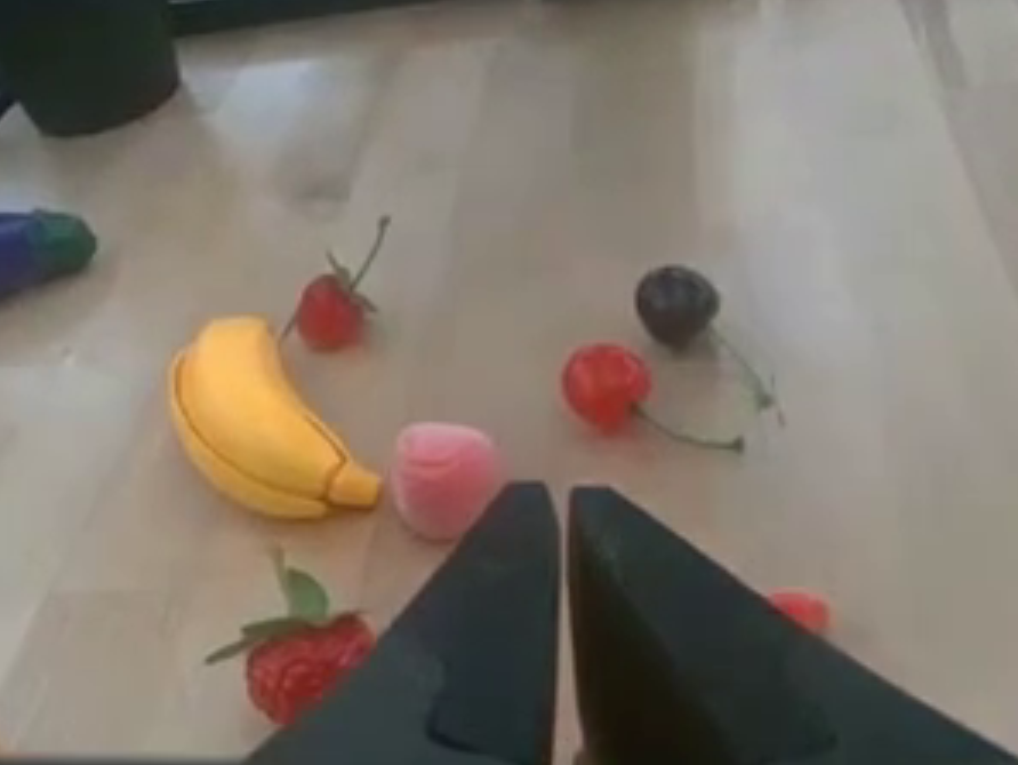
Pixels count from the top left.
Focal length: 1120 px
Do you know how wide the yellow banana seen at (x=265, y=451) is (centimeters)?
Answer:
3.5 cm
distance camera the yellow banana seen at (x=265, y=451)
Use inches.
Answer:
12.4 in
